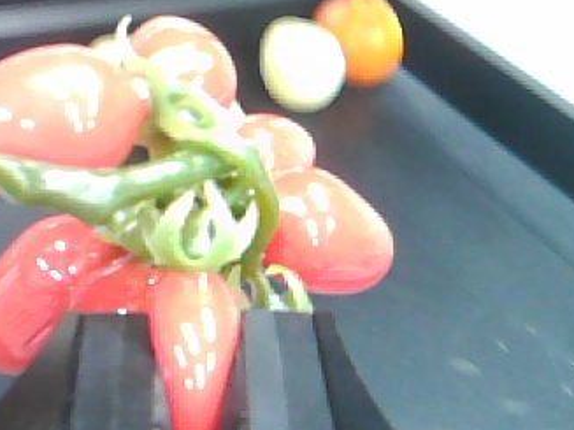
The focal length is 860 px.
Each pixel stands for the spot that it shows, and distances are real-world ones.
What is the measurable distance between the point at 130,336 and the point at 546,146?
828 mm

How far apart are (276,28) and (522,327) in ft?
1.335

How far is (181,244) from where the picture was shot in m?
0.124

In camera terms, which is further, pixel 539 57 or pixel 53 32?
pixel 539 57

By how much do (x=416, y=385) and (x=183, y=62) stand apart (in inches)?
20.64

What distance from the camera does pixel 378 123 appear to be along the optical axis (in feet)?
2.929

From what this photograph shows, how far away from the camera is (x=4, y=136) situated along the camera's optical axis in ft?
0.414

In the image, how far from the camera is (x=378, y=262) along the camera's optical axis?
0.152 meters

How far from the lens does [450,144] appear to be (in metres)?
0.897

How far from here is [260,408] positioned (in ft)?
0.312

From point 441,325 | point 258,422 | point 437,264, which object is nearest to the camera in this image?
point 258,422

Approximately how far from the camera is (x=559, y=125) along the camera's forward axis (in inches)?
34.27

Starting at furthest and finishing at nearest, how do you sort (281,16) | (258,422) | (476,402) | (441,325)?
(281,16) > (441,325) > (476,402) > (258,422)

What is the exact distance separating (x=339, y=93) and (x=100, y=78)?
2.629 feet

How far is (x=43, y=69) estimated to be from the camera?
0.131 metres

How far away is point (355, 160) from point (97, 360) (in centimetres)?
73.8

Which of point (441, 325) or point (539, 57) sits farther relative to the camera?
point (539, 57)

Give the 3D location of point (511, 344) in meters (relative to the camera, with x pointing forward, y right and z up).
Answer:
(0.695, 0.170, -0.098)

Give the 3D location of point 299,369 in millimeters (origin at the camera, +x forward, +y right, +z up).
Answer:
(103, 1, -18)

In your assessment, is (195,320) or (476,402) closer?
(195,320)

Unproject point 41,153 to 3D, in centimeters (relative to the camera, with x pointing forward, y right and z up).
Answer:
(12.7, -3.7, 0.9)

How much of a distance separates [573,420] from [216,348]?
1.951 ft

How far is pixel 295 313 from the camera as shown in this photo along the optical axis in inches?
4.50
